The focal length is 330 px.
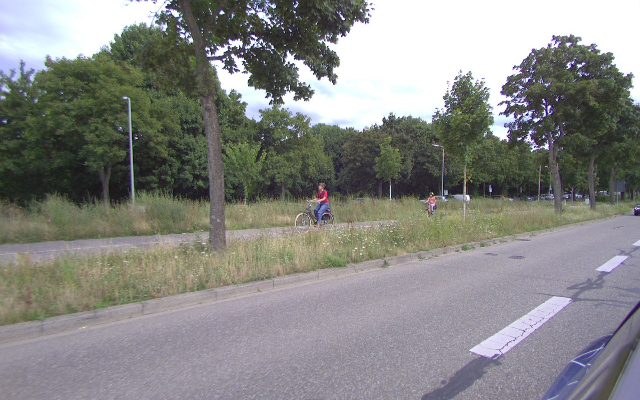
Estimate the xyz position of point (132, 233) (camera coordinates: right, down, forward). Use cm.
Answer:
(-556, 110, 1004)

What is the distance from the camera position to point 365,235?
8.69 meters

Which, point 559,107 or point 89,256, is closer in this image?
point 89,256

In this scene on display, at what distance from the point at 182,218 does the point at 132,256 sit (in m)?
5.87

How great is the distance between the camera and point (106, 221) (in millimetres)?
9496

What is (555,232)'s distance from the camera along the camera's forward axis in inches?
567

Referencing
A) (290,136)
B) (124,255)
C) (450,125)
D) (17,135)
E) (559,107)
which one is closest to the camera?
(124,255)

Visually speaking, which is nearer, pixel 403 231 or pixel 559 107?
pixel 403 231

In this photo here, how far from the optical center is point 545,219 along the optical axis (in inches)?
623

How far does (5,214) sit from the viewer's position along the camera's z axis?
29.6 ft

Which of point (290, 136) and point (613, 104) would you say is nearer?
point (613, 104)

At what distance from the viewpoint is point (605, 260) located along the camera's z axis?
26.2ft

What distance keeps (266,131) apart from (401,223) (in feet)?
80.0

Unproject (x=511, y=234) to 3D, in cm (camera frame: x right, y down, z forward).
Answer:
(735, 138, 1245)

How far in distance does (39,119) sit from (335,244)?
23.8 metres

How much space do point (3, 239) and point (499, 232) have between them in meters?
15.1

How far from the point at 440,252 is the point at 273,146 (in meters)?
22.0

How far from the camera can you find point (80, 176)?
2770 cm

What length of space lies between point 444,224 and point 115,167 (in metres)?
23.0

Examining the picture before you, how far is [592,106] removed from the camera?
901 inches

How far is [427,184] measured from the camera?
181 ft

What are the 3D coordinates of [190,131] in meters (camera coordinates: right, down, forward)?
(-10.11, -5.00, 26.78)

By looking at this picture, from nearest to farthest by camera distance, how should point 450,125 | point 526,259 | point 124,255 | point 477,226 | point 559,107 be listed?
point 124,255 → point 526,259 → point 477,226 → point 450,125 → point 559,107
